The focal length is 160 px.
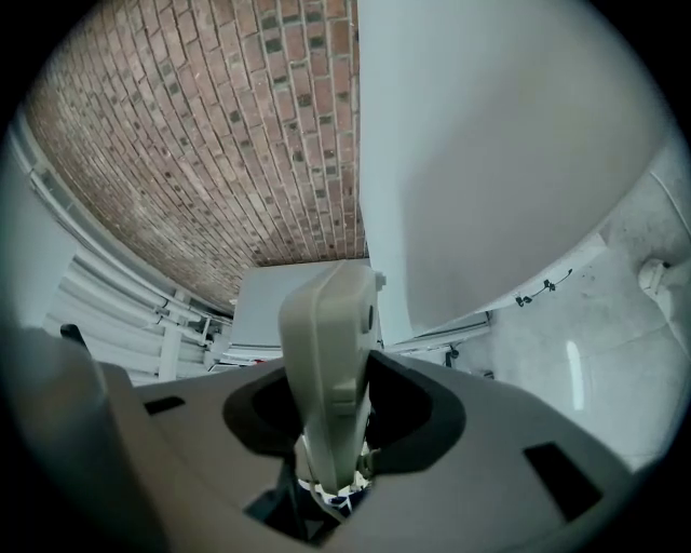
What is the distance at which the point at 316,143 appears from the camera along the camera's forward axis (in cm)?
46.1

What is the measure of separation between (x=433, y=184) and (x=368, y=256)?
0.930 metres

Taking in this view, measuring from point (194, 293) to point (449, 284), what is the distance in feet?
7.052

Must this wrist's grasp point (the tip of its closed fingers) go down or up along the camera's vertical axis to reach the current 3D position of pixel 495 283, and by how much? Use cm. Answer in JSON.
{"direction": "up", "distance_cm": 4.8}

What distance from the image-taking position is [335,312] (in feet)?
0.202

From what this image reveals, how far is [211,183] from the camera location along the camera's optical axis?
1.670ft

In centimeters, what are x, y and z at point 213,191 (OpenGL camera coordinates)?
(-57.3, 36.5, -54.5)

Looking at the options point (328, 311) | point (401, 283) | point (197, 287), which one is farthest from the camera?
point (197, 287)

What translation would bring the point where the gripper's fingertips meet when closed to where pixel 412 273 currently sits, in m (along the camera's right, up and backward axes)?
(0.096, 0.056, -0.100)

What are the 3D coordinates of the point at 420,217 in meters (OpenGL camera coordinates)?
(0.084, 0.065, -0.168)

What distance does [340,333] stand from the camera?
2.43 inches

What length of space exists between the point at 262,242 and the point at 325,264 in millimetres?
387

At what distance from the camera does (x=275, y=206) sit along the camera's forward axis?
26.58 inches

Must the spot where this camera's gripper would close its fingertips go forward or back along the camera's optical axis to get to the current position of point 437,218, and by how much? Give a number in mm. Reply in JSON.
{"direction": "forward", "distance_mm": 28}

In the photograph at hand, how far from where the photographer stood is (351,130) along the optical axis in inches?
16.96

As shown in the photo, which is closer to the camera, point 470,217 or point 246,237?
point 470,217

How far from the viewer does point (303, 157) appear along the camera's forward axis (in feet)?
1.644

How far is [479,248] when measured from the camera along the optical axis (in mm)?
88

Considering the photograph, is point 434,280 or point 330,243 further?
point 330,243

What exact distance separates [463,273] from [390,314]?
0.240 metres

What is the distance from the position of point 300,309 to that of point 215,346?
2.433 m

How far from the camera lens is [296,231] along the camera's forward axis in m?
0.827

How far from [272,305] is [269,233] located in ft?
1.266

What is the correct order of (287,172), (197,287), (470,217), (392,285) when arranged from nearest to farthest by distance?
(470,217), (392,285), (287,172), (197,287)

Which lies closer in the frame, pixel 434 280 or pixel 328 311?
pixel 328 311

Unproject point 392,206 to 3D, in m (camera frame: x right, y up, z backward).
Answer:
(0.079, 0.117, -0.258)

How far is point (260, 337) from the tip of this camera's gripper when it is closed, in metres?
0.816
